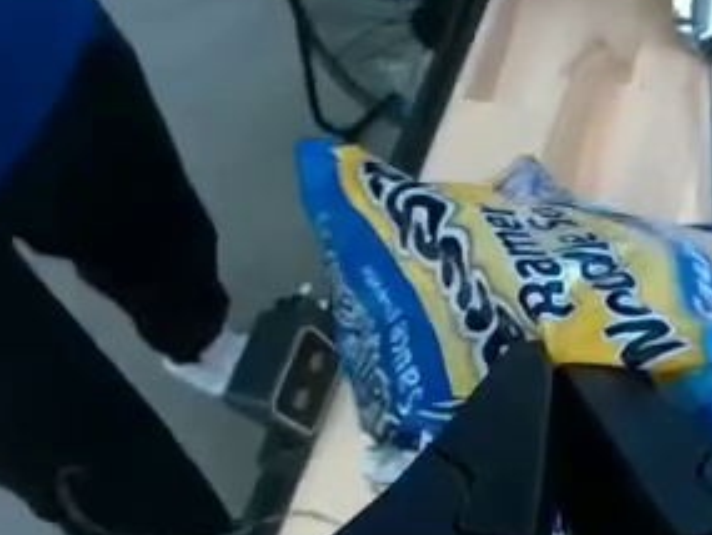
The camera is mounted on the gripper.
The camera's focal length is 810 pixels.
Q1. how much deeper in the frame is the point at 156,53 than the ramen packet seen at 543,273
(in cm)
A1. 168.9 cm

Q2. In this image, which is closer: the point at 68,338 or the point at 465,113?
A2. the point at 465,113

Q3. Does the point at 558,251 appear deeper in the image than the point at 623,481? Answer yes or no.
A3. yes

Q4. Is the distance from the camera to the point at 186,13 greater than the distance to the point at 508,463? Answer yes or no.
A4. yes

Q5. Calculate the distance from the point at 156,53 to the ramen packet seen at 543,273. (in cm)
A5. 180.2 cm

